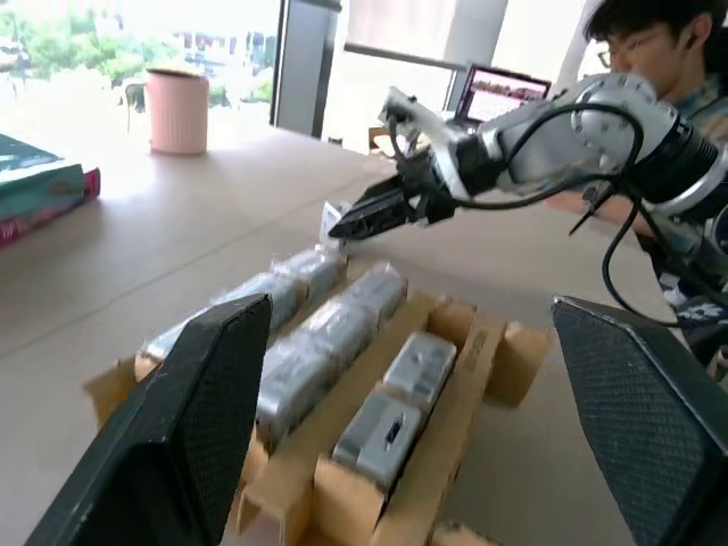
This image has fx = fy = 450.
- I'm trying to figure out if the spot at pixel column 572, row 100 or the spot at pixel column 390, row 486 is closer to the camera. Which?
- the spot at pixel column 390, row 486
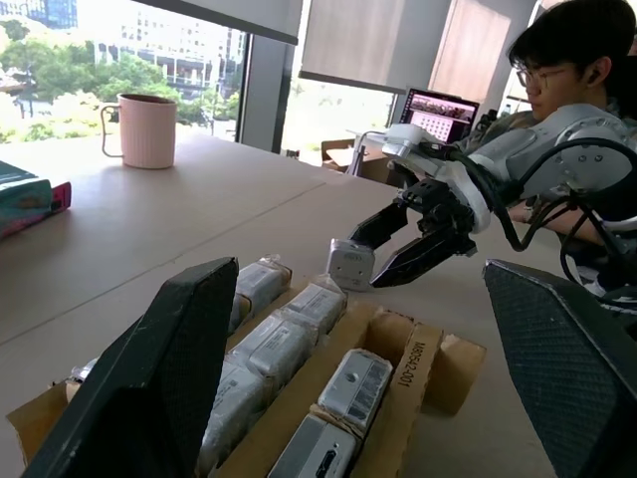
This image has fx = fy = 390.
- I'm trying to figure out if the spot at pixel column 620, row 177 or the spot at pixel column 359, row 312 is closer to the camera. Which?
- the spot at pixel column 359, row 312
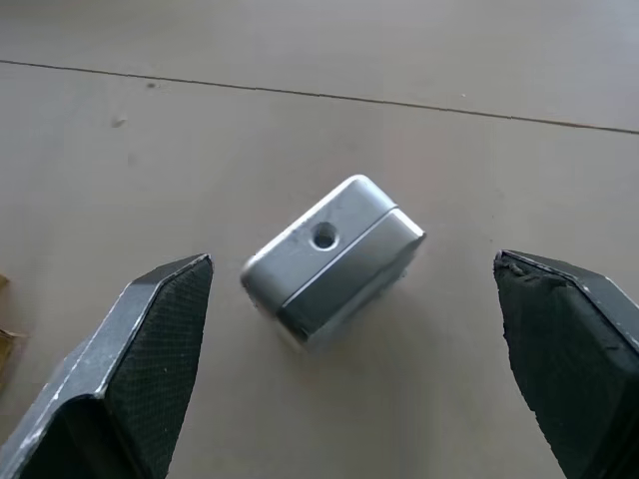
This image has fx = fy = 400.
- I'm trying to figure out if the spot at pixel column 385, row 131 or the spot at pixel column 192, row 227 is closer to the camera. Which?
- the spot at pixel column 192, row 227
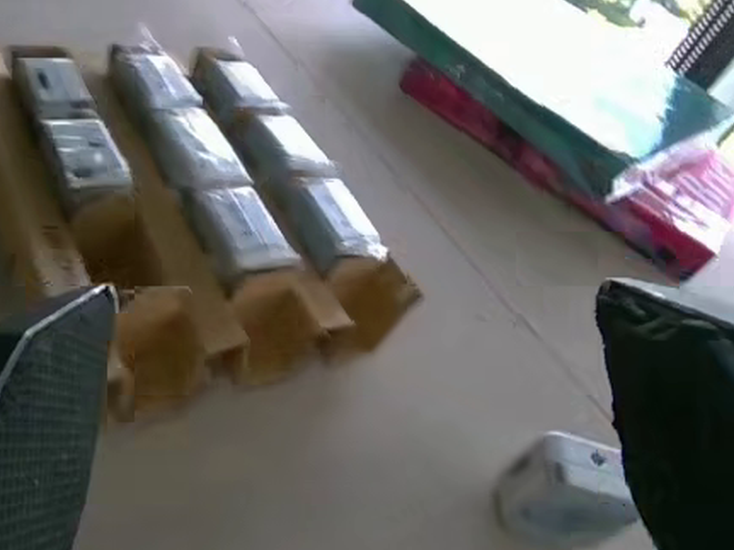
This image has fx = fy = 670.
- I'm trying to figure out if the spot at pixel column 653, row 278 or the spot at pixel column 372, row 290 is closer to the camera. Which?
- the spot at pixel column 372, row 290
